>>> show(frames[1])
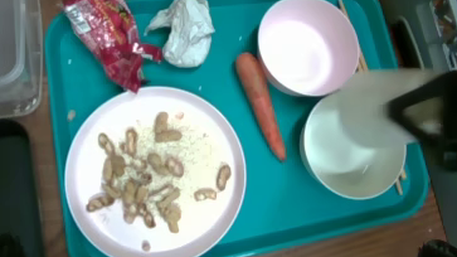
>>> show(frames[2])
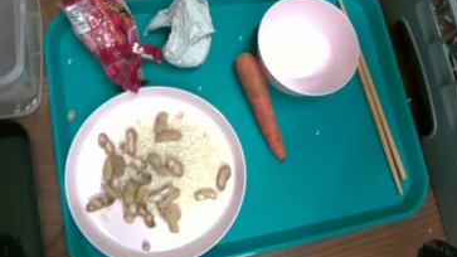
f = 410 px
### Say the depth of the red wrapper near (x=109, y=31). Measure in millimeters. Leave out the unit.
434

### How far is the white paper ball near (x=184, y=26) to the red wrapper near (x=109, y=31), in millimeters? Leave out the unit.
82

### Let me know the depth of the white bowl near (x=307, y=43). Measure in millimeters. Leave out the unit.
492

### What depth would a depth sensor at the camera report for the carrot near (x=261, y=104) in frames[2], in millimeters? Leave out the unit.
459

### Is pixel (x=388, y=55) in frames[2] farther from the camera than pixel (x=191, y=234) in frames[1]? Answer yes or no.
Yes

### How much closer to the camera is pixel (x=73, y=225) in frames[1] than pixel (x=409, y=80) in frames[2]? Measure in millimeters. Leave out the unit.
110

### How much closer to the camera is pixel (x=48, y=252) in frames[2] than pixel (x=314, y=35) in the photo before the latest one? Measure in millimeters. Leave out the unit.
76

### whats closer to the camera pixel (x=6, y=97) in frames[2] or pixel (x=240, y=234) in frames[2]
pixel (x=6, y=97) in frames[2]

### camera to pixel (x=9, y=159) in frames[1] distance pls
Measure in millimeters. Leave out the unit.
420

